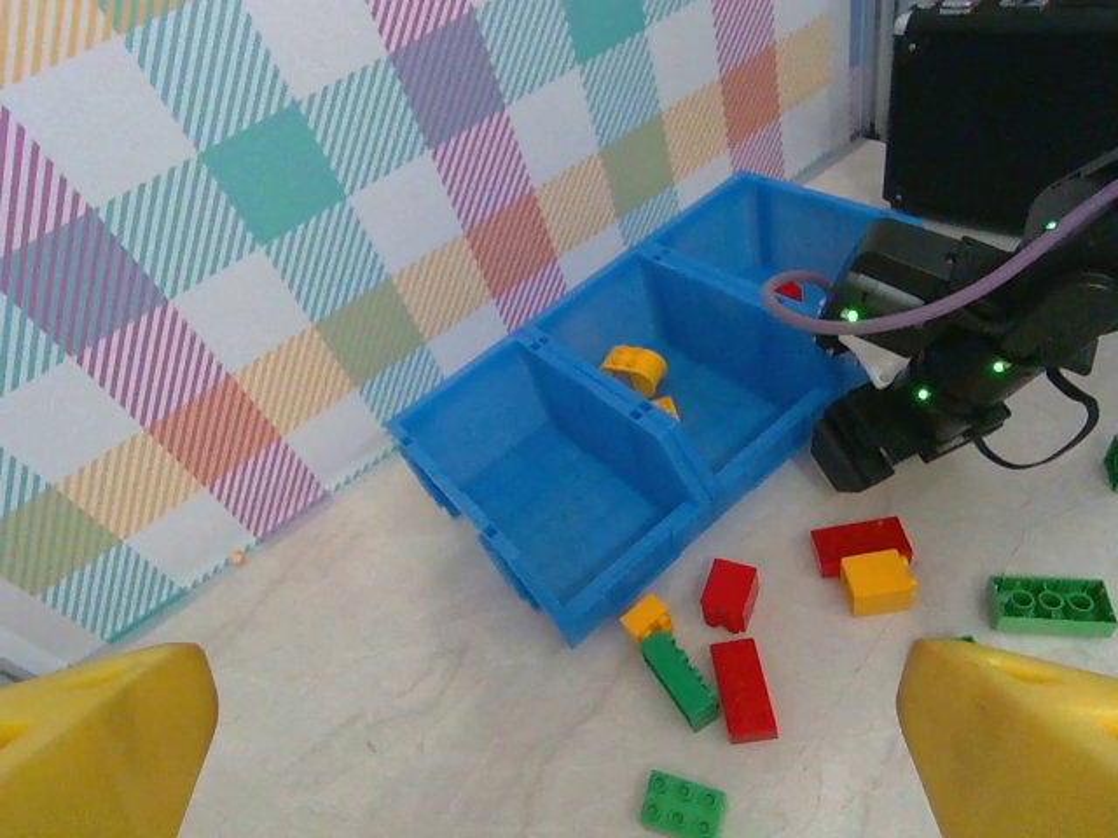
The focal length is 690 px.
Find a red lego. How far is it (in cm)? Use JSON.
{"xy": [727, 601], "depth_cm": 49.1}
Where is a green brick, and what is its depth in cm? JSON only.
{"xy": [666, 659], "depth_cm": 47.6}
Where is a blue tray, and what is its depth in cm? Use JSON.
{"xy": [584, 487], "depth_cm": 63.4}
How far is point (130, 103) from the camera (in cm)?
49.3
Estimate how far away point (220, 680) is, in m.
0.607
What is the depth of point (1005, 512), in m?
0.510
